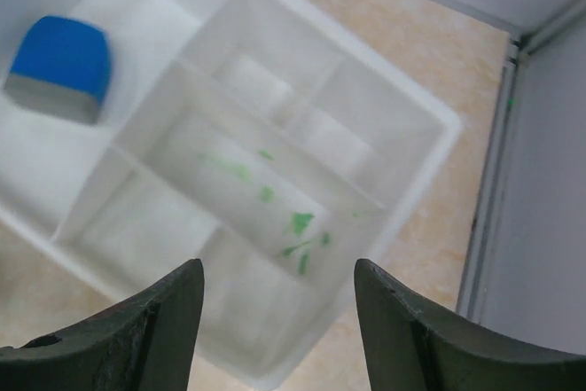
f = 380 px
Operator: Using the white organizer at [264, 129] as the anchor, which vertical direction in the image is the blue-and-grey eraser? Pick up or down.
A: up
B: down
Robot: A: up
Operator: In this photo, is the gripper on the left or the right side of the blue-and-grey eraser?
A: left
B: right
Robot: B: right
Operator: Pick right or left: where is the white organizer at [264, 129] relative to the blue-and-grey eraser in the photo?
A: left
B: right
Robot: B: right
